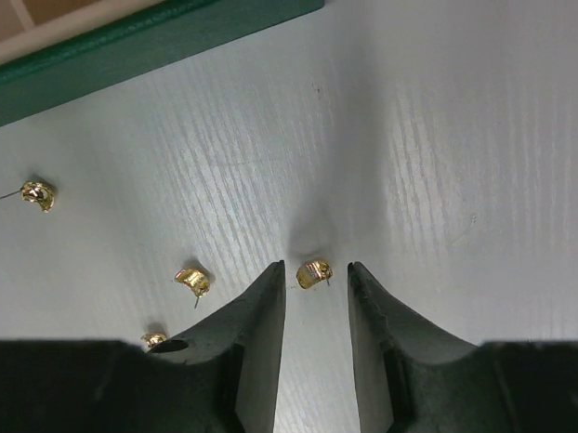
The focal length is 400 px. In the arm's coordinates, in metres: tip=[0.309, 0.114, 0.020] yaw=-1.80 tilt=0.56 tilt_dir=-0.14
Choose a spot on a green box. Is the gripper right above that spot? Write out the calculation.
Green box: pixel (141, 42)
Going straight down, the gripper lands at: (317, 256)
Offset right in the picture ~ -0.039 m
Offset up in the picture ~ 0.074 m
Picture right, in the arm's axes = (cos(yaw), sin(yaw)) = (cos(-1.80), sin(-1.80)) = (-0.227, -0.974)
Picture up, in the arm's axes = (-sin(yaw), cos(yaw)) = (0.974, -0.227)
Move = offset right * picture right + offset up * picture up = -0.039 * (-0.227, -0.974) + 0.074 * (0.974, -0.227) = (0.081, 0.021) m
Target = tip + move = (0.309, 0.114) + (0.081, 0.021) = (0.390, 0.135) m
Distance to move = sqrt(0.081**2 + 0.021**2) = 0.084 m
Lined up (within 0.02 m)? 0.084 >= 0.02, so no
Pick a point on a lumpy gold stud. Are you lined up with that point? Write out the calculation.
Lumpy gold stud: pixel (313, 274)
Going straight down, the gripper lands at: (317, 256)
Offset right in the picture ~ -0.002 m
Offset up in the picture ~ -0.008 m
Picture right, in the arm's axes = (cos(yaw), sin(yaw)) = (cos(-1.80), sin(-1.80)) = (-0.227, -0.974)
Picture up, in the arm's axes = (-sin(yaw), cos(yaw)) = (0.974, -0.227)
Move = offset right * picture right + offset up * picture up = -0.002 * (-0.227, -0.974) + (-0.008) * (0.974, -0.227) = (-0.007, 0.004) m
Target = tip + move = (0.309, 0.114) + (-0.007, 0.004) = (0.302, 0.118) m
Distance to move = sqrt((-0.007)**2 + 0.004**2) = 0.008 m
Lined up (within 0.02 m)? 0.008 < 0.02, so yes
